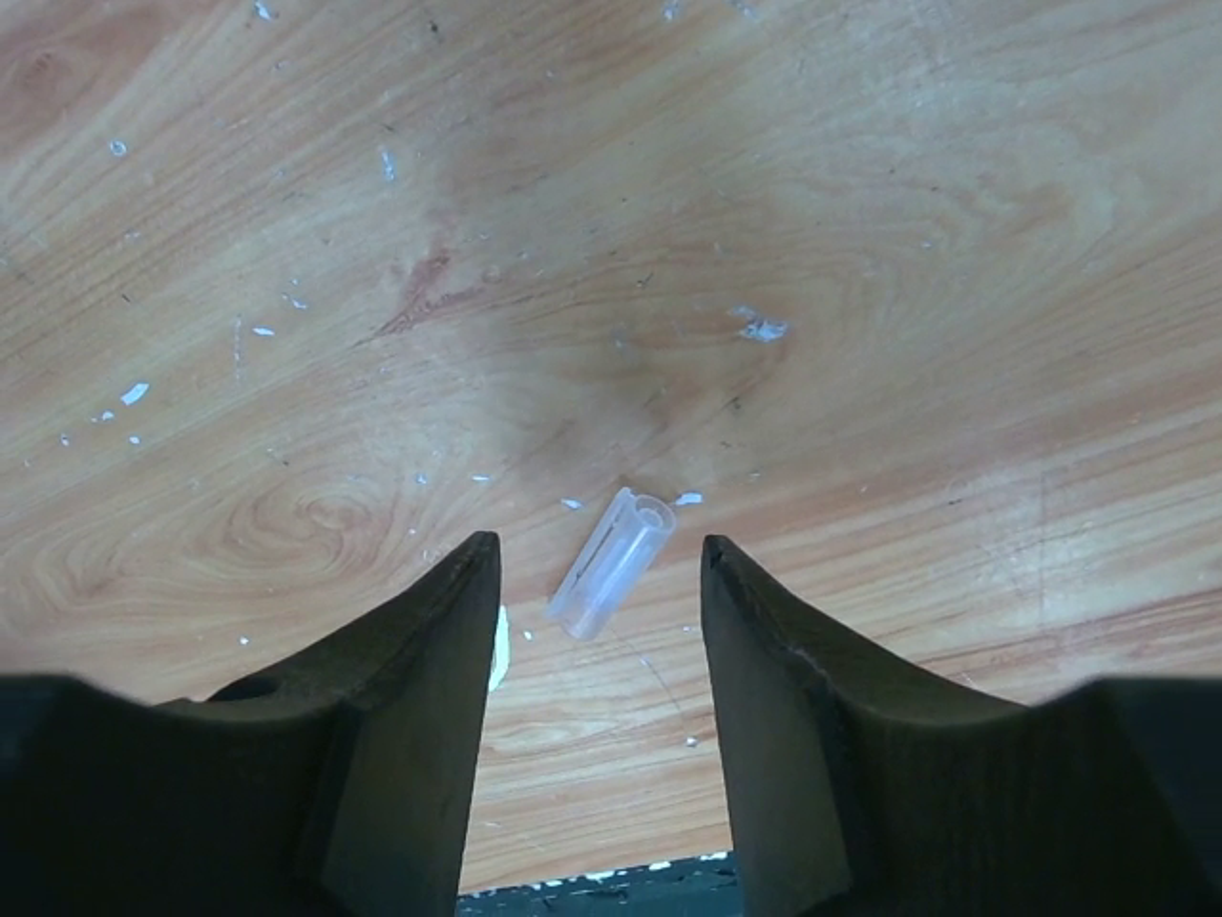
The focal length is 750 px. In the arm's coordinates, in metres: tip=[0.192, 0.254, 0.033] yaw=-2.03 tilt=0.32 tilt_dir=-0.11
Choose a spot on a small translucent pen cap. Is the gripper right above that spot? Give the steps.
Small translucent pen cap: pixel (634, 530)
Where the gripper would land: (587, 490)
Error right in the picture ≈ 0.012 m
Error up in the picture ≈ -0.010 m
Picture right, in the arm's axes = (cos(yaw), sin(yaw)) = (cos(-2.03), sin(-2.03)) = (-0.443, -0.896)
Picture up, in the arm's axes = (-sin(yaw), cos(yaw)) = (0.896, -0.443)
Move = error right * picture right + error up * picture up = 0.012 * (-0.443, -0.896) + (-0.010) * (0.896, -0.443) = (-0.014, -0.006) m
New position = tip + move = (0.192, 0.254) + (-0.014, -0.006) = (0.178, 0.248) m
Length of the move = sqrt((-0.014)^2 + (-0.006)^2) = 0.015 m
Lined up (within 0.02 m)? 0.015 < 0.02, so yes
